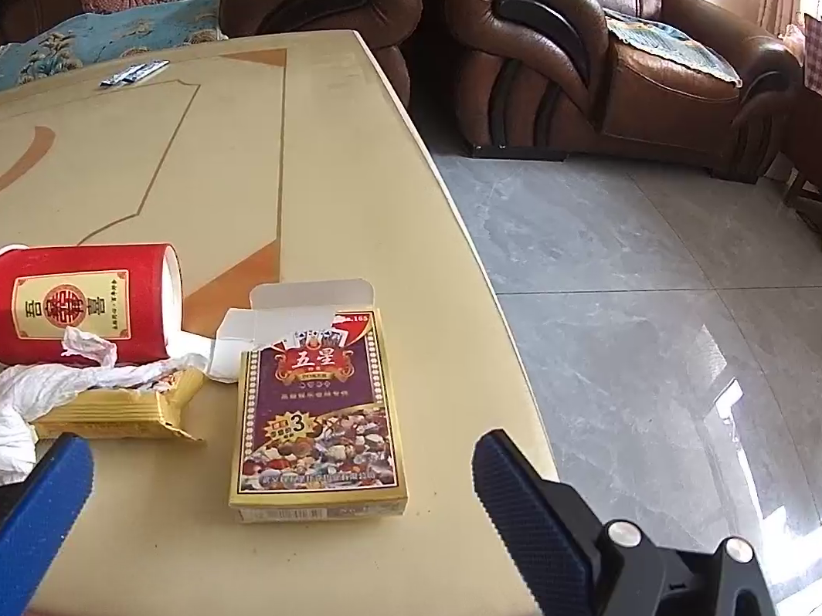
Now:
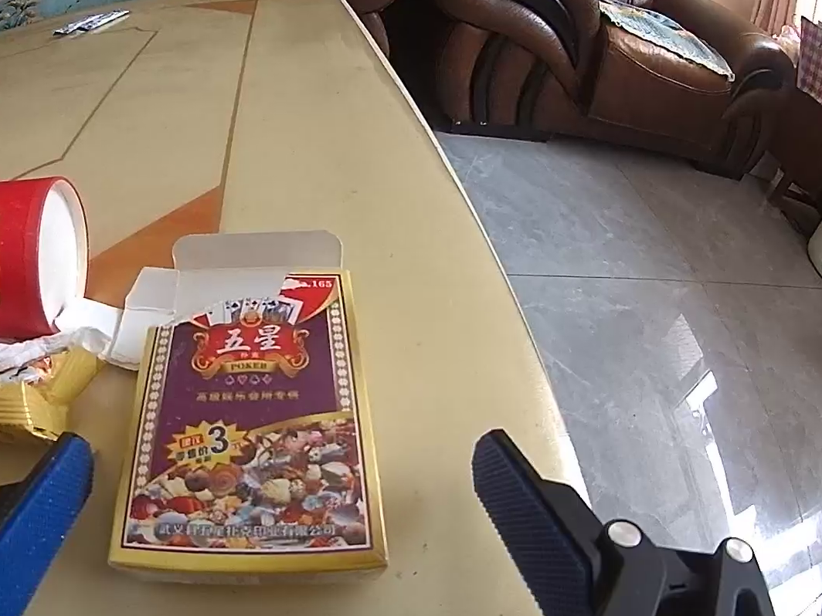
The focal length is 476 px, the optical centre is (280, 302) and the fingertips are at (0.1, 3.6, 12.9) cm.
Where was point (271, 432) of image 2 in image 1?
[331, 417]
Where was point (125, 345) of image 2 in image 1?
[220, 365]
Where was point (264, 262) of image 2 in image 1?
[316, 302]
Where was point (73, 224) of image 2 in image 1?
[174, 276]
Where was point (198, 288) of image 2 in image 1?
[270, 322]
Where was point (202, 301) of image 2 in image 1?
[275, 332]
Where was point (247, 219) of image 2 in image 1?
[299, 266]
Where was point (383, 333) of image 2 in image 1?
[406, 352]
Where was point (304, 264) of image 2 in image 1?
[347, 304]
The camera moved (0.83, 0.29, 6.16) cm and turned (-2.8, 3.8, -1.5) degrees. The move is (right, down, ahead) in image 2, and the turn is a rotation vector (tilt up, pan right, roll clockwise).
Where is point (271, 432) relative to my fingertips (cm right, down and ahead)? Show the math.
Same point in image 1: (331, 417)
Lens distortion: small
With the camera's turn undone = (331, 417) rotated by (2.8, -3.8, 1.5) degrees = (296, 393)
Parallax in y = 393 - 432 = -39 px
Pixels from centre = 393 - 302 = 91 px
Depth = (focal length * move down - pixels from centre * move ahead) / parallax = (476 * 0.29 - 91 * 6.16) / (-39) = (138.04 - 560.56) / (-39) = -422.52 / (-39) = 10.8 cm
Right of the camera = (x - centre x) * depth / focal length = (271 - 280) * 10.8 / 476 = -0.2 cm
Down from the camera = (y - centre y) * depth / focal length = (432 - 302) * 10.8 / 476 = 2.9 cm
Offset = (right, down, depth) - fingertips = (-0.2, 2.9, 10.8) - (0.1, 3.6, 12.9) = (-0.3, -0.7, -2.1) cm
Between the fingers? maybe
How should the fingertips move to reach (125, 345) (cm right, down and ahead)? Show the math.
Same point in image 1: (220, 365)
Lens distortion: too large to triangulate
Depth ~ 14.4 cm
Right of the camera ~ -4.9 cm
Down from the camera ~ 1.4 cm
Offset = (right, down, depth) - fingertips = (-4.9, 1.4, 14.4) - (0.1, 3.6, 12.9) = (-5.0, -2.2, 1.5) cm
Between the fingers? no
